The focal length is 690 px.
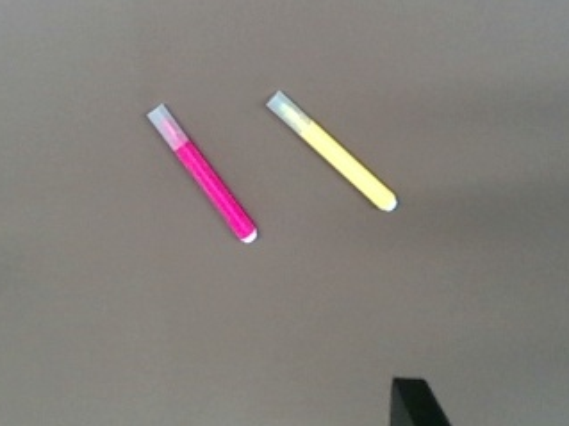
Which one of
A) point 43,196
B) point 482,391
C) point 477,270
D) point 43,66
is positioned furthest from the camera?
point 482,391

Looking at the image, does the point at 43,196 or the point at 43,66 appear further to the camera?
the point at 43,196

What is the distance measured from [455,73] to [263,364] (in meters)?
0.293

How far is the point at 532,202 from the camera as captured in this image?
1.889 ft

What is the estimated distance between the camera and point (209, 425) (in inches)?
24.83

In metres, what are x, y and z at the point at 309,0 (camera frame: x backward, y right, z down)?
(-0.513, 0.019, -0.161)

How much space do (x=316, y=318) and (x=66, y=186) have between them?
23.6cm

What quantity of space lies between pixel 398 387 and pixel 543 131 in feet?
1.515

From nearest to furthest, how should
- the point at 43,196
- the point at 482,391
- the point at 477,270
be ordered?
the point at 43,196
the point at 477,270
the point at 482,391

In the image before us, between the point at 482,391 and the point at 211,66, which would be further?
the point at 482,391

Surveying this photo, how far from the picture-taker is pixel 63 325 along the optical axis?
1.939 feet

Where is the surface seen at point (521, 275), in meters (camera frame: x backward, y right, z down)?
(-0.597, 0.197, 0.051)

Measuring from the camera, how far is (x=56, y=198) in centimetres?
55.4

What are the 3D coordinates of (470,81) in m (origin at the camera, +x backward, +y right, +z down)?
(-0.539, 0.144, -0.103)

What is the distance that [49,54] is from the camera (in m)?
0.515

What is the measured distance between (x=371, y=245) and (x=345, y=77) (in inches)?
5.57

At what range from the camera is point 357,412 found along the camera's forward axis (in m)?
0.634

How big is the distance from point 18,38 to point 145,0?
103 millimetres

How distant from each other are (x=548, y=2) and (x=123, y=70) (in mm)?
329

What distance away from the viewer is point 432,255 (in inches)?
23.11

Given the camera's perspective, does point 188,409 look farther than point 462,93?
Yes

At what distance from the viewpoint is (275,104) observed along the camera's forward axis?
0.532 meters

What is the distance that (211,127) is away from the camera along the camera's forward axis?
54.1 centimetres
